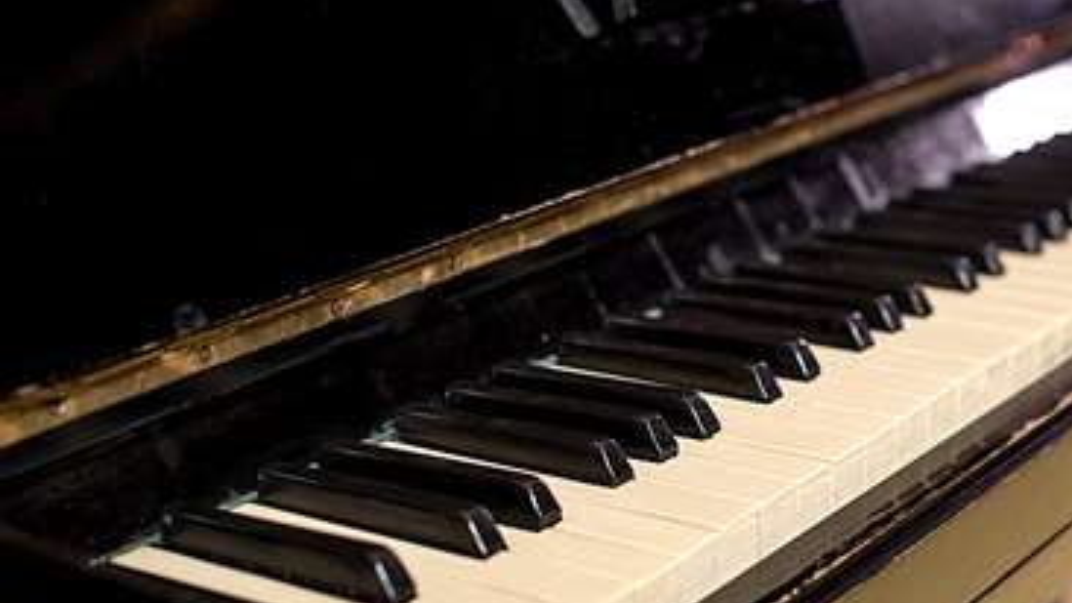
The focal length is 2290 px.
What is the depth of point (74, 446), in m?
0.720
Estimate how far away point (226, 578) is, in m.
0.708
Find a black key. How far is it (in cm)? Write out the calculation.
Location: (291, 554)
Edges: (165, 522), (414, 589)
Span in pixels = sqrt((414 - 165)**2 + (589 - 522)**2) = 258 px
Physical span ~ 7.9 cm
Depth = focal length * physical span / span in pixels = 2290 * 7.9 / 258 = 70.1 cm
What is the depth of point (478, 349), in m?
0.871
